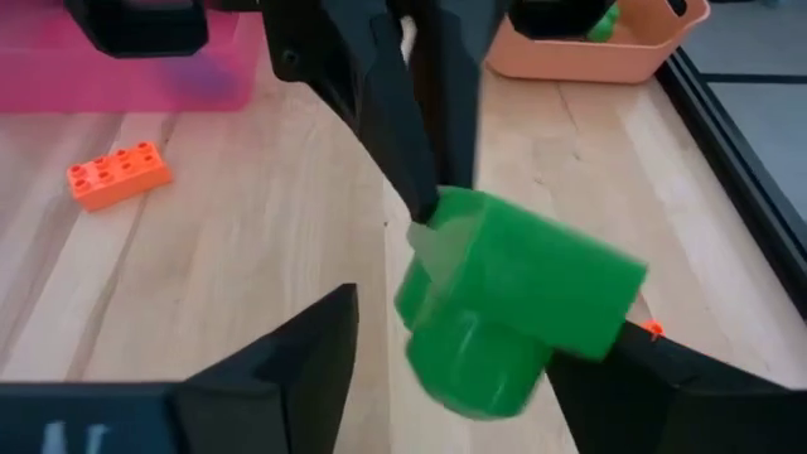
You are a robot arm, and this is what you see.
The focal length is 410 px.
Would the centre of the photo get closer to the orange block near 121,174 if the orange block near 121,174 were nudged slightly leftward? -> no
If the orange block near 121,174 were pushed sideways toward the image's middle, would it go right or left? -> right
